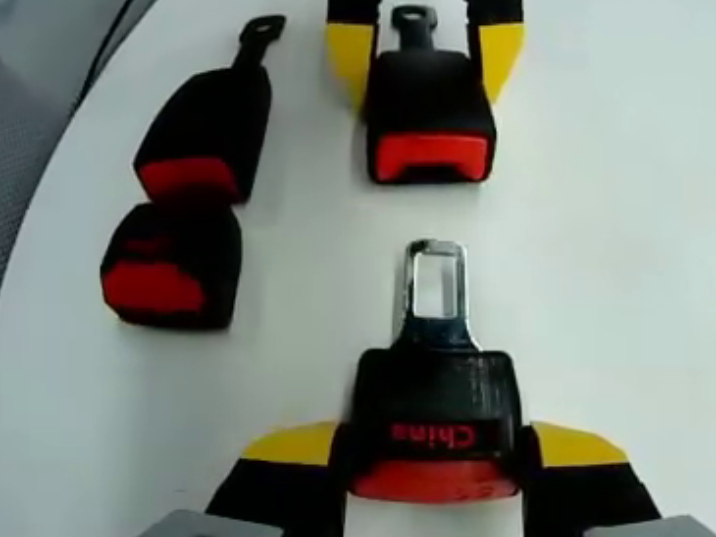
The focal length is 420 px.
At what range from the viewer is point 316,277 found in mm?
164

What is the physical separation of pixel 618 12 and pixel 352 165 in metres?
0.268

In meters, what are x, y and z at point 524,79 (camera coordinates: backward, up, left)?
(-0.205, 0.107, -0.093)

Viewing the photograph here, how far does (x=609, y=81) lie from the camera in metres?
0.203

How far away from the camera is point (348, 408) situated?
0.141 m

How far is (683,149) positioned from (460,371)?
18.9cm

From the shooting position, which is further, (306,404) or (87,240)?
(87,240)

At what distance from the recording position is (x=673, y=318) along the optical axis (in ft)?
0.453

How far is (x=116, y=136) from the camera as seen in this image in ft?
0.704

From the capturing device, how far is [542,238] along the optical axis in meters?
0.161

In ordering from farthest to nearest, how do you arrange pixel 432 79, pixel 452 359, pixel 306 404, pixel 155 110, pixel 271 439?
pixel 155 110 > pixel 432 79 > pixel 306 404 > pixel 452 359 > pixel 271 439

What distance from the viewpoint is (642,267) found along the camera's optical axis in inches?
5.90

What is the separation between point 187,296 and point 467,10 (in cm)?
16.3

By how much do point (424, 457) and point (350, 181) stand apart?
12.2 cm

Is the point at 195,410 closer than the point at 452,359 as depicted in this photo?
No

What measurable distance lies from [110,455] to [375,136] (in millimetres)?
171

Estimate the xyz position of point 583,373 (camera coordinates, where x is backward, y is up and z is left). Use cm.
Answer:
(-13.5, -4.1, -8.2)

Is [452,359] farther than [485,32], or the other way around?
[485,32]

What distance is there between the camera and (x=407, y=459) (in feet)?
0.334

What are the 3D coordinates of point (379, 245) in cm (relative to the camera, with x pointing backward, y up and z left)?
(-16.7, 0.9, -0.9)

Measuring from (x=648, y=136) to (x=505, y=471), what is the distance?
0.638 feet

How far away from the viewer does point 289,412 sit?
14.2cm

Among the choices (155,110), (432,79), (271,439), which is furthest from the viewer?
(155,110)
